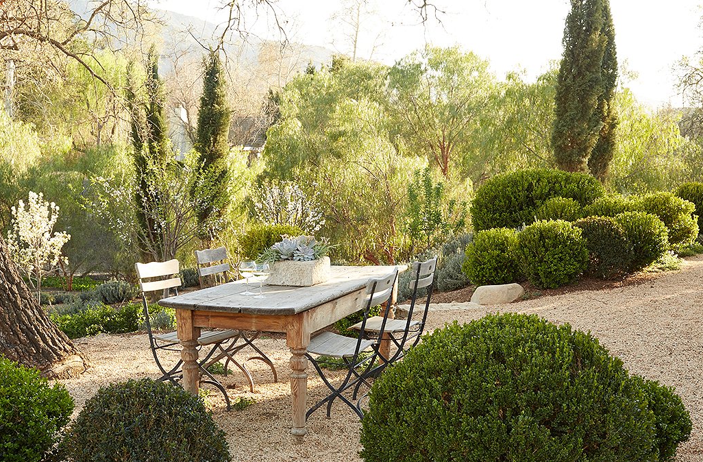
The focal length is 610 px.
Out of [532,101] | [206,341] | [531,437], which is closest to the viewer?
[531,437]

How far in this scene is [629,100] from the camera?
15.4 metres

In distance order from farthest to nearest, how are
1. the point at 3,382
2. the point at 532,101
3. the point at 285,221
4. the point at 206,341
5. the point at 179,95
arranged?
the point at 179,95 → the point at 532,101 → the point at 285,221 → the point at 206,341 → the point at 3,382

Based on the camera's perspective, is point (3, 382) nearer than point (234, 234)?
Yes

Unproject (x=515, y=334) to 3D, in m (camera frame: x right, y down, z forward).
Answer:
(0.66, 0.42, 2.46)

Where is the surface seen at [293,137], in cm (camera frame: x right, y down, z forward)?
(-150, -243, 1579)

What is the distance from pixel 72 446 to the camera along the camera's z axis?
254cm

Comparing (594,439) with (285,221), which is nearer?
(594,439)

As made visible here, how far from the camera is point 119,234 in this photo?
529 inches

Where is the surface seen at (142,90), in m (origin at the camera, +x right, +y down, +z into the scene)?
(-2.94, -1.98, 8.55)

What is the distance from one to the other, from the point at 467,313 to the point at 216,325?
410cm

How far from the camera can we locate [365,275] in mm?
4791

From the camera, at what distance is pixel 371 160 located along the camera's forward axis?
14617 millimetres

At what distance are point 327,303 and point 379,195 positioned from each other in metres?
10.7

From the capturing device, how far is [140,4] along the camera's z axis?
19.8 ft

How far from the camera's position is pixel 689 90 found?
53.5 feet

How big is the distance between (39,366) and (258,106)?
79.9 feet

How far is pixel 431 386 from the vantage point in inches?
95.2

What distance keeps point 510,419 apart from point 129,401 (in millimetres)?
1564

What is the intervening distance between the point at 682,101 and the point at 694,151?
2598 millimetres

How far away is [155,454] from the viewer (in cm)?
245

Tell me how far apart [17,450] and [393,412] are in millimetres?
1710

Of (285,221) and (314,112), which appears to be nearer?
(285,221)
